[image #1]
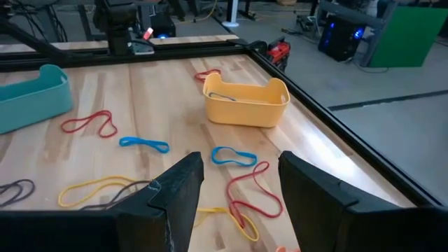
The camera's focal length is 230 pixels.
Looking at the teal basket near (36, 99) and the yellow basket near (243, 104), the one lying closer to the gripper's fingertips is the yellow basket.
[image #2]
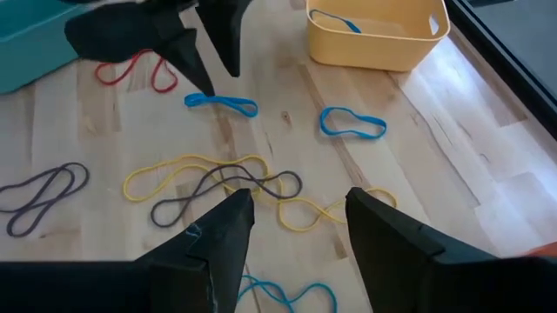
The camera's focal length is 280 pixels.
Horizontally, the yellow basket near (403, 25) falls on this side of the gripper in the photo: right
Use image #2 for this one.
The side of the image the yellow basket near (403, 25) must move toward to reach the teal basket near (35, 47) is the left.
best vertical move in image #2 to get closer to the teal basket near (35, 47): up
